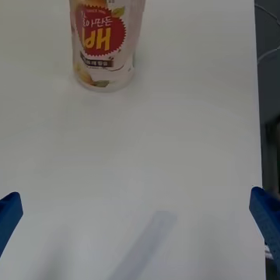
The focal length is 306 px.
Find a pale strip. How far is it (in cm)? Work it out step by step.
Pixel: (140, 253)
Edge pixels: (131, 247), (150, 260)
Size in pixels = sqrt((150 - 131)**2 + (260 - 247)**2) = 23 px
Actual size ~ 1.9 cm
Depth = focal length * actual size / size in pixels = 306 * 1.9 / 23 = 25.3 cm
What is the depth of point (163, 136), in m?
0.316
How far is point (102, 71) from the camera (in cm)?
30.6
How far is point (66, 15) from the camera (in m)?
0.388
